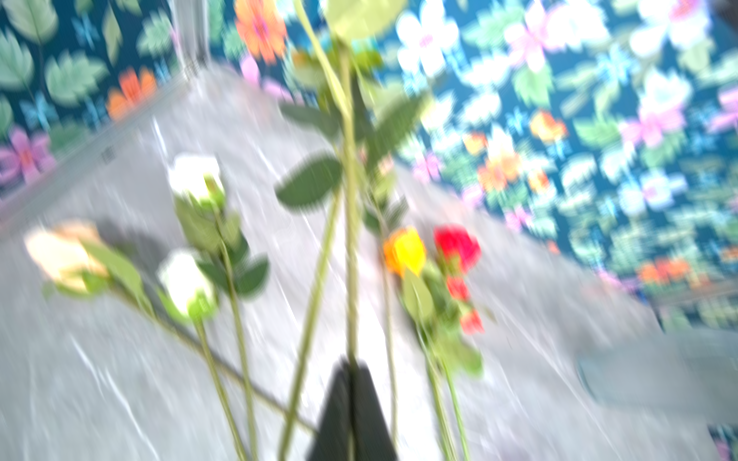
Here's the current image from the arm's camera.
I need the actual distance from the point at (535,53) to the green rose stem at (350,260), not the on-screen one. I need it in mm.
roughly 445 mm
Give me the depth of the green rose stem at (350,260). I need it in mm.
roughly 114 mm
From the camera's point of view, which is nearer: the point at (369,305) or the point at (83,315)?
the point at (83,315)
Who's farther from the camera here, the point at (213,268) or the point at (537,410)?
the point at (537,410)
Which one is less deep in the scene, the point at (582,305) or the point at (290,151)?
the point at (290,151)
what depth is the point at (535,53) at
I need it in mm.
roughly 368 mm
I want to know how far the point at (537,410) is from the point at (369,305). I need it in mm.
roughly 290 mm
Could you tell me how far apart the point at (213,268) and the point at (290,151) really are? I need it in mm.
roughly 225 mm
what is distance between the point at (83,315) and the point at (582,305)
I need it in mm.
roughly 783 mm
